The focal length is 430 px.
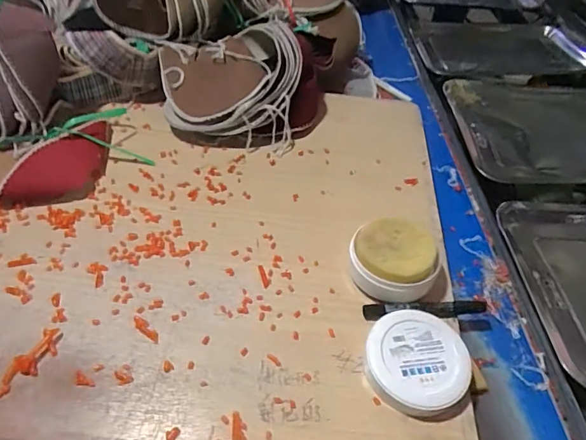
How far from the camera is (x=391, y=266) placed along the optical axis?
48.1 cm

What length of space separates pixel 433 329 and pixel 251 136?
38.0cm

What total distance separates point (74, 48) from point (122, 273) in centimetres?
39.7

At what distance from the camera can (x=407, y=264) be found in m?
0.482

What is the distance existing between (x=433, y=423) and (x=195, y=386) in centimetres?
23.2

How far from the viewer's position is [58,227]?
1.809 ft

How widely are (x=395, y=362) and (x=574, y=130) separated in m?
0.552

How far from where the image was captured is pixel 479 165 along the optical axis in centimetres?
68.2

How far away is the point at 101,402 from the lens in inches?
16.28

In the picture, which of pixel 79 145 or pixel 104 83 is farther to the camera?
pixel 104 83

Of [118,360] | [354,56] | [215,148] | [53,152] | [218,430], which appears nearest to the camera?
[218,430]

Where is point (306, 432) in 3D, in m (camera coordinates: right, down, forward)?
(0.013, 0.196, 0.403)

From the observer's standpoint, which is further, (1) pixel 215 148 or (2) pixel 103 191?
(1) pixel 215 148

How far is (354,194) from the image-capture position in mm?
620

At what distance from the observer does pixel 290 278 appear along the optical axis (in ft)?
1.678

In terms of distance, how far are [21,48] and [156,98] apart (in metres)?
0.202

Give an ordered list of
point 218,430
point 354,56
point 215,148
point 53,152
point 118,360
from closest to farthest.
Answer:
point 218,430, point 118,360, point 53,152, point 215,148, point 354,56

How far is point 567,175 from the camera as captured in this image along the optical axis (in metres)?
0.640

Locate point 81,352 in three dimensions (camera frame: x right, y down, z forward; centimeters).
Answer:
(-21.7, 13.5, 44.4)

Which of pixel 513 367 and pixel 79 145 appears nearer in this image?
pixel 513 367

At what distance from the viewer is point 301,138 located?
2.241 ft

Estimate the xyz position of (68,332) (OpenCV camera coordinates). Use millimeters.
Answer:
(-238, 119, 460)

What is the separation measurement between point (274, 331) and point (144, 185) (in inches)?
11.32
